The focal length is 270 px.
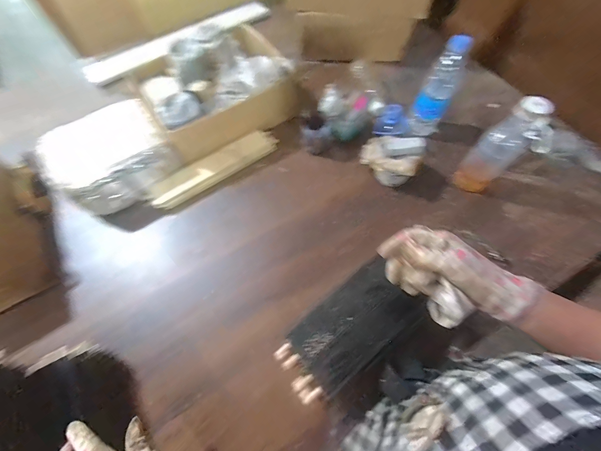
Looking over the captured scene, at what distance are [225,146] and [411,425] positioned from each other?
59.5 cm

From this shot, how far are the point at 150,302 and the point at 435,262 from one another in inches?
20.26

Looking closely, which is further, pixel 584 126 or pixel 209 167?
pixel 584 126

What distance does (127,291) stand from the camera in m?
0.534

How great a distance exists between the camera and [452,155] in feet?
2.138

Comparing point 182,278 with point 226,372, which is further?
point 182,278

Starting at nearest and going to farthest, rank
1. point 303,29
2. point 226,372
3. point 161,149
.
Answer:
1. point 226,372
2. point 161,149
3. point 303,29

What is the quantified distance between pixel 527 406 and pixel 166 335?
52.8 cm

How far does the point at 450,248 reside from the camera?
12.48 inches

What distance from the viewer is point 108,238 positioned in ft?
1.887

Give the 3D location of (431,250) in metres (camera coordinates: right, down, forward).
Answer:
(0.152, 0.029, 0.314)

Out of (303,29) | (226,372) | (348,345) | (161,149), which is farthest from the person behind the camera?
(303,29)

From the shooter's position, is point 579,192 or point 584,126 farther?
point 584,126

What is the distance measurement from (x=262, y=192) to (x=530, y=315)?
1.694 feet

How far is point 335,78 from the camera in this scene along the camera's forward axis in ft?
2.489

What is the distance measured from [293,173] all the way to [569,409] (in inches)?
21.59

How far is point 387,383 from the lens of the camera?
0.371 metres

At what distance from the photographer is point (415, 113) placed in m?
0.631

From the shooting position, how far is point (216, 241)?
61.0 cm

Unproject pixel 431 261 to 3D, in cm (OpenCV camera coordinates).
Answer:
(15.0, 4.1, 30.9)

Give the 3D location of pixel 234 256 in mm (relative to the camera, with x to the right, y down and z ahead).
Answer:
(-148, 70, 610)

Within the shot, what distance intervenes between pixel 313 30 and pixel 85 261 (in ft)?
2.614

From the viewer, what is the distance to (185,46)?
1.980 feet
